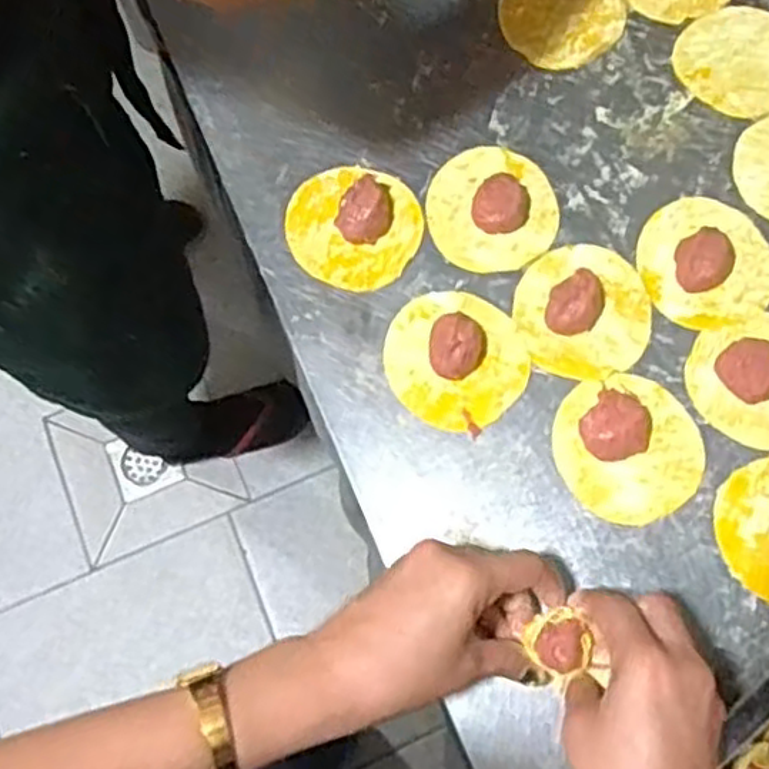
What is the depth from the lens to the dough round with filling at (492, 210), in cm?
55.2
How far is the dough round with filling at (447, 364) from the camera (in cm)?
51.7
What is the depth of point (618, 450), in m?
0.486
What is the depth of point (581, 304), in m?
0.515
